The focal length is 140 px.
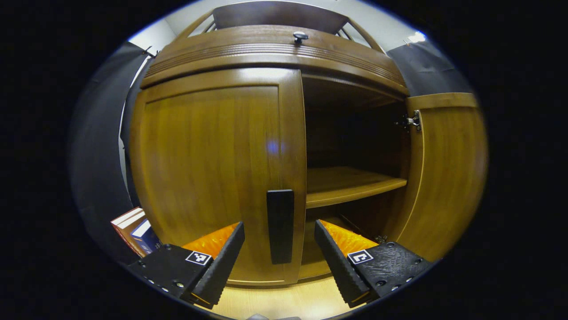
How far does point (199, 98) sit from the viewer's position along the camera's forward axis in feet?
0.453

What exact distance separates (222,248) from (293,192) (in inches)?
3.97

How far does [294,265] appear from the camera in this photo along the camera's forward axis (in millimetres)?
199

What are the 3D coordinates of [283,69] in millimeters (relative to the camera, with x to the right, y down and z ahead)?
(1, -138, 150)

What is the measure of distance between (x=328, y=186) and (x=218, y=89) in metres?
0.246

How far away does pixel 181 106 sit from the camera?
0.439 feet

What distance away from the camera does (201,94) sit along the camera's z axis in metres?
0.138

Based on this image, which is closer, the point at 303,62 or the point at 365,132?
the point at 303,62

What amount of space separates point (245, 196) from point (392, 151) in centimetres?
33.5

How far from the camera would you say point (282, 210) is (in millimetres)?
158

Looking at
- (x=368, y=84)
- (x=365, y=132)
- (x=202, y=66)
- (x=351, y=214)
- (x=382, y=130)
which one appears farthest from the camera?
(x=351, y=214)

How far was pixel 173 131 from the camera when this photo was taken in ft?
0.449

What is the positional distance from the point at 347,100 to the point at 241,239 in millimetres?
353

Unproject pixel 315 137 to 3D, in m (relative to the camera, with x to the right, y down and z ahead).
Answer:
(0.123, -0.105, 0.506)

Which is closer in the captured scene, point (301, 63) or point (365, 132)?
point (301, 63)

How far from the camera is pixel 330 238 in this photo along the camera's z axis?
10.1 centimetres

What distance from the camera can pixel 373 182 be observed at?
245 millimetres

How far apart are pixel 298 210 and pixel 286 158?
0.262ft

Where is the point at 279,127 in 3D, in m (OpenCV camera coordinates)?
(-0.003, -0.046, 0.162)

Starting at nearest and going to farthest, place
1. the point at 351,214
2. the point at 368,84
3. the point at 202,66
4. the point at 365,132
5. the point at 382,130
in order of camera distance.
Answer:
the point at 202,66, the point at 368,84, the point at 382,130, the point at 365,132, the point at 351,214

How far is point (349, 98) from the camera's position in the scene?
0.255 m

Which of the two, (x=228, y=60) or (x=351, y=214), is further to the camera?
(x=351, y=214)

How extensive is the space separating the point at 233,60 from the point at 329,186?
28.0cm
